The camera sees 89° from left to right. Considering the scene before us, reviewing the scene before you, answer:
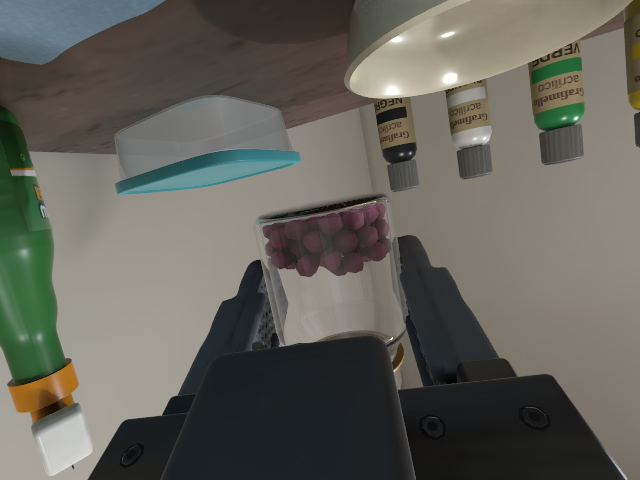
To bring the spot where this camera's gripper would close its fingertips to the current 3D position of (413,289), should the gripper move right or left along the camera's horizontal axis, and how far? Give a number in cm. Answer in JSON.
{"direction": "right", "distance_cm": 2.5}

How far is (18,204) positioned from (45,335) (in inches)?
3.35

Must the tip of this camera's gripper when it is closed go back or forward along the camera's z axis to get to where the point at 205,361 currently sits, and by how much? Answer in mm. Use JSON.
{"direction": "back", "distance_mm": 57}

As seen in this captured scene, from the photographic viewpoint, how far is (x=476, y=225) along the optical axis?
1363 mm

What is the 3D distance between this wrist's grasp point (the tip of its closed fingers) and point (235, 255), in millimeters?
478

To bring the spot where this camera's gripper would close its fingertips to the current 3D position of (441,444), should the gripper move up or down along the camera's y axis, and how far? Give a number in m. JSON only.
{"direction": "down", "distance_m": 0.020}

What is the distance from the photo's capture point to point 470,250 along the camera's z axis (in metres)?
1.392

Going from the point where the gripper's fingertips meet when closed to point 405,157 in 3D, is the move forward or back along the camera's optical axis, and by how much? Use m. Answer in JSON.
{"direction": "forward", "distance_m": 0.105}

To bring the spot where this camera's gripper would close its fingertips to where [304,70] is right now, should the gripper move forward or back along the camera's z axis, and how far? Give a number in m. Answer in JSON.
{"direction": "forward", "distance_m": 0.063}

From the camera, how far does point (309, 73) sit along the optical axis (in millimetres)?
228

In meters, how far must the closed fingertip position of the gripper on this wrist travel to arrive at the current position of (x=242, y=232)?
0.501

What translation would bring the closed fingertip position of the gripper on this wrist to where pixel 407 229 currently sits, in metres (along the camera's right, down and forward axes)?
(0.391, -0.063, 1.324)

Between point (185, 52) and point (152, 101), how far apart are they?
2.89 inches

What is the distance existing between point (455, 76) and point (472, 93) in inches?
3.23

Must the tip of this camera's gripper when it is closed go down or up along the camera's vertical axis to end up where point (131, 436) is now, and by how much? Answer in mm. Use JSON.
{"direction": "down", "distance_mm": 27}

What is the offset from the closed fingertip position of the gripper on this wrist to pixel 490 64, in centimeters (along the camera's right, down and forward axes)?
(7.8, -10.3, 0.5)

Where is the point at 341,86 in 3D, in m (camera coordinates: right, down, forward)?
(0.018, -0.127, 0.269)

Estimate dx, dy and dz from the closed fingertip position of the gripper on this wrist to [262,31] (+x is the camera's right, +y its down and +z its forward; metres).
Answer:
(-0.036, -0.119, 0.004)

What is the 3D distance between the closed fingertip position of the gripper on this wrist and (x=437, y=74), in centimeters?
11.7

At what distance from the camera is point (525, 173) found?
1257 millimetres
